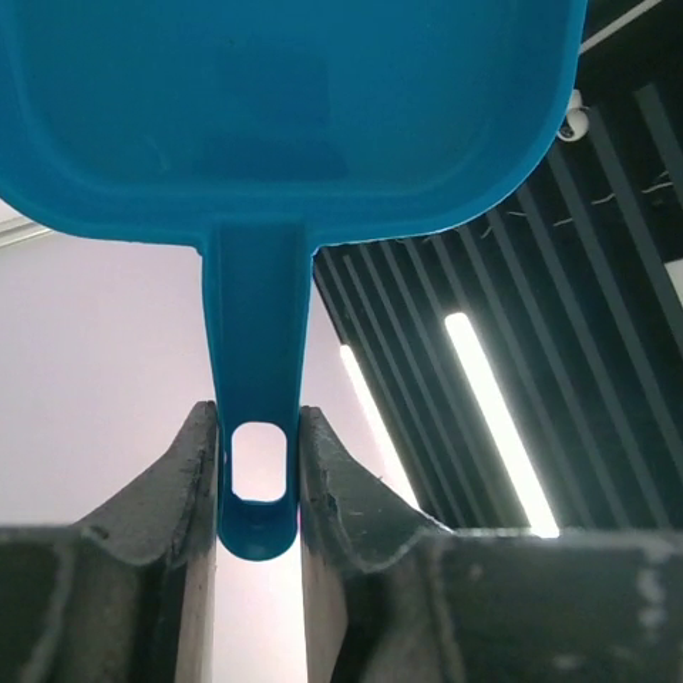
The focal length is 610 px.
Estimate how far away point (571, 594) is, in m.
0.032
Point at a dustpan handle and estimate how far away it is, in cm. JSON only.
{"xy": [255, 255], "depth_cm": 11.8}
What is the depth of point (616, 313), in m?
2.044
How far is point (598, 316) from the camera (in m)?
2.220
